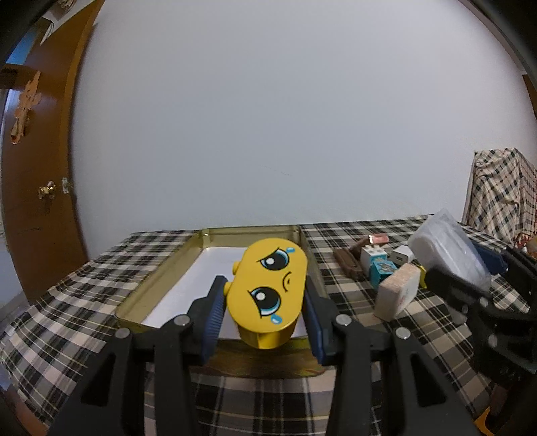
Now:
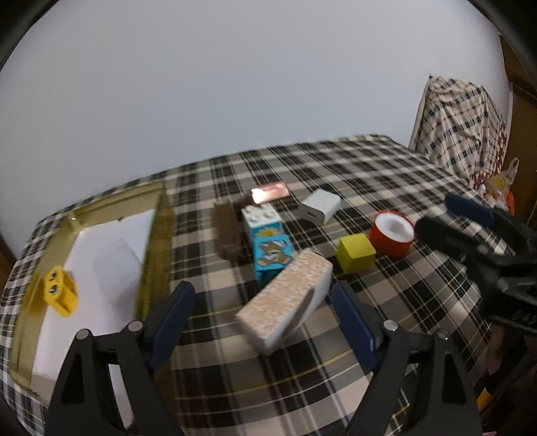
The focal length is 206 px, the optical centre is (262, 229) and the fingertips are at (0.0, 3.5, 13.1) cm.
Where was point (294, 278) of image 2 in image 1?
[403, 272]
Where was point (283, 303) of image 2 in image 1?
[401, 281]
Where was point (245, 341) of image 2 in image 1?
[372, 315]
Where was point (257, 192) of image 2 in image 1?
[372, 237]
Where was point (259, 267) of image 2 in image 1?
[380, 272]
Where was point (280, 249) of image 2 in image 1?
[390, 266]
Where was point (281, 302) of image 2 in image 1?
[400, 280]
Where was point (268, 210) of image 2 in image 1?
[378, 248]
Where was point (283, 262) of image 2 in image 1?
[393, 270]
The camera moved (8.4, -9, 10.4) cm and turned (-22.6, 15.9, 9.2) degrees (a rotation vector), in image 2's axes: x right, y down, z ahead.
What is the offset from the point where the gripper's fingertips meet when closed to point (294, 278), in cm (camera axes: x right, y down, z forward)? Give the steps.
Same point in image 1: (403, 272)
Lens distortion: large, but it has little effect on this depth
Without the rotation = (403, 272) rotated by (22.6, -15.9, -9.2) degrees = (330, 173)
Parallax in y = 173 − 278 = -105 px
Pixels from centre = 173 − 229 = -56 px
Depth = (focal length × move down − pixels from centre × move ahead) / parallax = (206 × (-9) − (-56) × 10.4) / (-105) = (-1854 − (-582.4)) / (-105) = -1271.6 / (-105) = 12.1 cm
Right of the camera ≈ 2.0 cm
Down from the camera ≈ 3.0 cm
From the fingertips = (right, down, depth) − fingertips = (2.0, 3.0, 12.1) − (0.0, 3.5, 13.1) = (2.0, -0.5, -1.0) cm
Is that point where the fingertips would close? yes
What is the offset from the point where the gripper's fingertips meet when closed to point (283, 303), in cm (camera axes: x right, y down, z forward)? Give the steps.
Same point in image 1: (401, 281)
Lens distortion: large, but it has little effect on this depth
Without the rotation = (401, 281) rotated by (22.6, -15.9, -9.2) degrees = (328, 181)
Parallax in y = 181 − 303 = -122 px
Pixels from centre = 181 − 229 = -48 px
Depth = (focal length × move down − pixels from centre × move ahead) / parallax = (206 × (-9) − (-48) × 10.4) / (-122) = (-1854 − (-499.2)) / (-122) = -1354.8 / (-122) = 11.1 cm
Right of the camera ≈ 1.2 cm
Down from the camera ≈ 4.2 cm
From the fingertips = (right, down, depth) − fingertips = (1.2, 4.2, 11.1) − (0.0, 3.5, 13.1) = (1.2, 0.7, -2.0) cm
Is that point where the fingertips would close? yes
